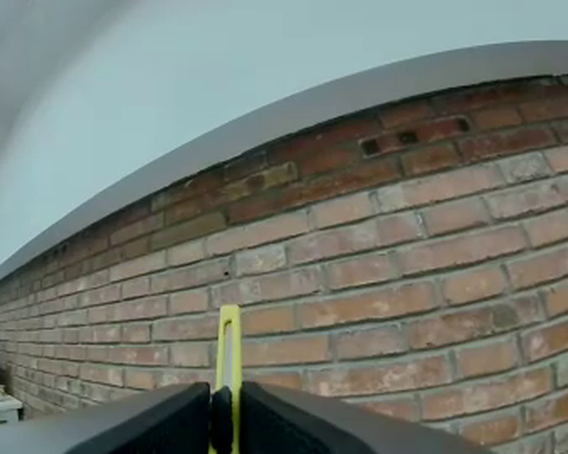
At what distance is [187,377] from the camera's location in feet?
1.457

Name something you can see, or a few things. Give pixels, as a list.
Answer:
- utility knife (229,372)
- brick wall (496,241)

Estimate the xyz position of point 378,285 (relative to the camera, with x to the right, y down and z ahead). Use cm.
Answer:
(15.9, 9.2, 41.0)

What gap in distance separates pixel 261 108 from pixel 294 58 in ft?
0.403

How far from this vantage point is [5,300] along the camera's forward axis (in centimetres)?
87.5

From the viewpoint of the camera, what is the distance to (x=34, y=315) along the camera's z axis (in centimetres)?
71.1

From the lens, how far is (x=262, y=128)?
18.84 inches

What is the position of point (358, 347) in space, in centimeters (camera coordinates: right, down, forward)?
(12.7, 19.0, 38.3)

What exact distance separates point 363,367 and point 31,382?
4.155 ft

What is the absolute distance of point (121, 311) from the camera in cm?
55.9

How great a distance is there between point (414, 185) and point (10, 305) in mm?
1796

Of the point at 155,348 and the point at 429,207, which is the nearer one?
the point at 429,207

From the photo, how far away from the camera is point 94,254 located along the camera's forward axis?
66.7 cm

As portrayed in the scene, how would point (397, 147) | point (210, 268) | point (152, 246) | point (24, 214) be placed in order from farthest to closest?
point (24, 214) > point (152, 246) > point (210, 268) > point (397, 147)

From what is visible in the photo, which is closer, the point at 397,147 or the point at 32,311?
the point at 397,147

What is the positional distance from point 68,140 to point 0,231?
764 millimetres

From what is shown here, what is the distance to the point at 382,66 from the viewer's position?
38.1cm

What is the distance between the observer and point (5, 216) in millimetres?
832
